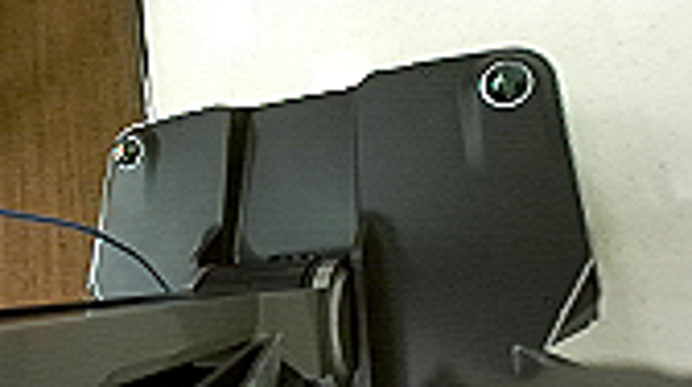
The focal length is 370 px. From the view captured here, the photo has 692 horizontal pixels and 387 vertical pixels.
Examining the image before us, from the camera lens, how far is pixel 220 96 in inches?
34.34

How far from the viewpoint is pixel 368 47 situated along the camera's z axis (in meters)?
0.769

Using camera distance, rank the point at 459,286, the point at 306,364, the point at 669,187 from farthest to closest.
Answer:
the point at 669,187, the point at 459,286, the point at 306,364

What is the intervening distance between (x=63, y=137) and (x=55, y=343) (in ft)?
3.319

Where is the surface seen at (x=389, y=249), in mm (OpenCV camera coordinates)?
(48, 61, 405)

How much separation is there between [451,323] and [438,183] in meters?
0.148

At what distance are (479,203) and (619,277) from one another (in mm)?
372

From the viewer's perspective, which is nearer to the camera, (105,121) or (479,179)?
(479,179)

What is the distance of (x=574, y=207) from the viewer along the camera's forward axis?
368 mm

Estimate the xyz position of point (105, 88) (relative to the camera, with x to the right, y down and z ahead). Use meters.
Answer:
(-0.606, -0.266, 0.938)

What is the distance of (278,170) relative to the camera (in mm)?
523

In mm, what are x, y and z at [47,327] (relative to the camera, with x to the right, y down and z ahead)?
(-120, 54, 150)

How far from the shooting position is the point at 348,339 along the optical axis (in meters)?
0.351

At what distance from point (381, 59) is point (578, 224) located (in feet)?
1.706

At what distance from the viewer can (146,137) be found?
572 mm

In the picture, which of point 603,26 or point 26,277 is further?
point 26,277

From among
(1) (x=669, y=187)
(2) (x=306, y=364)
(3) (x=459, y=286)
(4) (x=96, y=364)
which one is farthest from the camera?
(1) (x=669, y=187)

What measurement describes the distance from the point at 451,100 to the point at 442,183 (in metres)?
0.098

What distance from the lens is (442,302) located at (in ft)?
1.252

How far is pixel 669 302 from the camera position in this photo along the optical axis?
57.6 cm

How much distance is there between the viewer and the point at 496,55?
416 millimetres

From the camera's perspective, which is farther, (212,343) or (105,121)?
(105,121)

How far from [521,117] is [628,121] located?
36.5 centimetres
